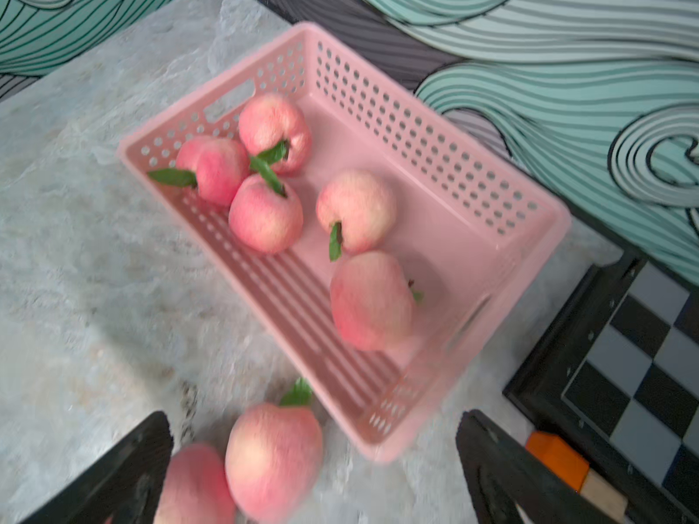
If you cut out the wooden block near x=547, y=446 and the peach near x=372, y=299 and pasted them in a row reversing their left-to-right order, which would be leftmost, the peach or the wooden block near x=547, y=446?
The wooden block

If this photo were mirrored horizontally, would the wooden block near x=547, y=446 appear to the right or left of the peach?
Left

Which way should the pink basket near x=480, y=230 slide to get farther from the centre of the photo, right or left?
Right

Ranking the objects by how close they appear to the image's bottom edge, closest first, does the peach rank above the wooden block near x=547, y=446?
No

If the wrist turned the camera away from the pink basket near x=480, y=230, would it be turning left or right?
Left

